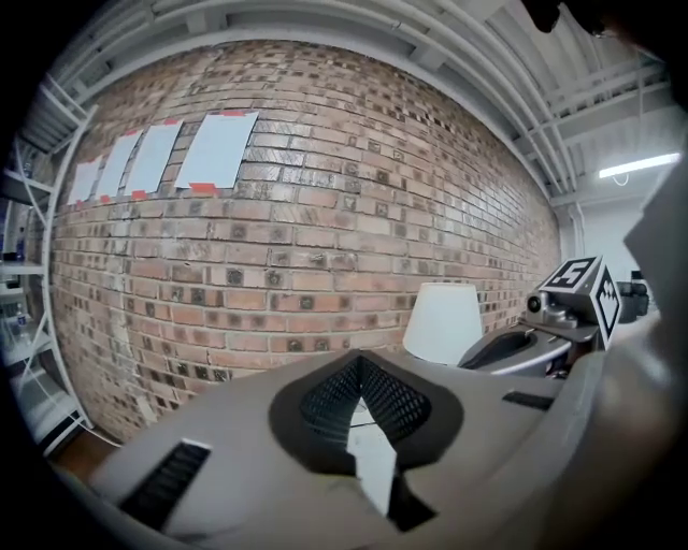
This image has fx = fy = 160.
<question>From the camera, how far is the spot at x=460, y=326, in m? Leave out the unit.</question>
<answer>0.300</answer>
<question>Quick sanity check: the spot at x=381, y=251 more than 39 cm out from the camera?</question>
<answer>Yes</answer>
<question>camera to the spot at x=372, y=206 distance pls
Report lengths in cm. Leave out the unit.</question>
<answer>49.0</answer>
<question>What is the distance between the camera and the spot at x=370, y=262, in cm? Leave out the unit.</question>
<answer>48.9</answer>
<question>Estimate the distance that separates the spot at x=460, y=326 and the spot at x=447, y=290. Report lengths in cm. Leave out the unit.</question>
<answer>8.2</answer>
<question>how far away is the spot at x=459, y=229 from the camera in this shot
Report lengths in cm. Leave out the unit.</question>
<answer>61.2</answer>
